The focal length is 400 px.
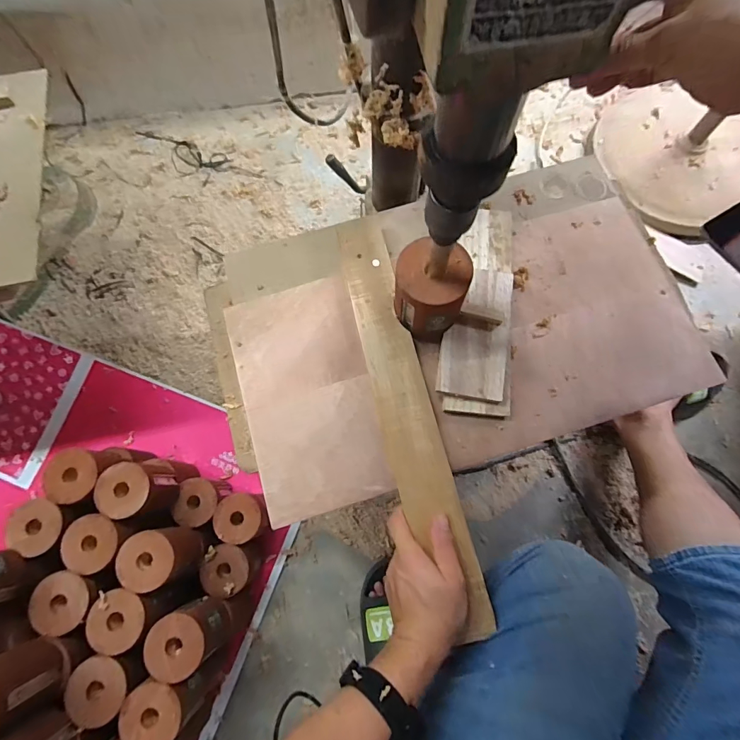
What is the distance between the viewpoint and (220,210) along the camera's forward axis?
94.7 cm

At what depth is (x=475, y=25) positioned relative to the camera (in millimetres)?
164

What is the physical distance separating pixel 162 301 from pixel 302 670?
76.1 centimetres

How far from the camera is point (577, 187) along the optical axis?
56.0 centimetres

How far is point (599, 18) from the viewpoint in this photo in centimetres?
16.8

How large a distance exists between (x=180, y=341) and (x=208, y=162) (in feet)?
1.576

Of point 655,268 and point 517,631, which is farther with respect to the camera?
point 655,268

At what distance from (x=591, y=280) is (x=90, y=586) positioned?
0.790 meters

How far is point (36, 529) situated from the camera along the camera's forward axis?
57.7 centimetres

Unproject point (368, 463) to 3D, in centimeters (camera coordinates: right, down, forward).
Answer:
(-0.1, 10.6, 45.6)

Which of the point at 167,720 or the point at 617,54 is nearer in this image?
the point at 617,54

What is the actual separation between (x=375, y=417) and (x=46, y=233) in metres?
0.884

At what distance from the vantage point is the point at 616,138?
0.951 metres

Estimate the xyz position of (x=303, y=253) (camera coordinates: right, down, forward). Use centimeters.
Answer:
(-8.8, -15.4, 53.4)

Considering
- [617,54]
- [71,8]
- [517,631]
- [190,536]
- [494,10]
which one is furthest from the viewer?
[71,8]

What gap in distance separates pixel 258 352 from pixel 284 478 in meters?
0.157

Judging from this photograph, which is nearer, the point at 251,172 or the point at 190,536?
the point at 190,536

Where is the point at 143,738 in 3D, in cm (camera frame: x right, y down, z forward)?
(-27.9, 45.5, 49.8)

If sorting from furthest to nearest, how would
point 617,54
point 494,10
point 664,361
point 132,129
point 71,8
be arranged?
point 132,129 > point 71,8 > point 664,361 > point 617,54 > point 494,10

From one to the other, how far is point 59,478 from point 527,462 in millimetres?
783

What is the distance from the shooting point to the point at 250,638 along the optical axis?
2.300 ft

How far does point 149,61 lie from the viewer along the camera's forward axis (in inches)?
35.93

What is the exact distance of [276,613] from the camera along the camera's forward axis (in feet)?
2.346
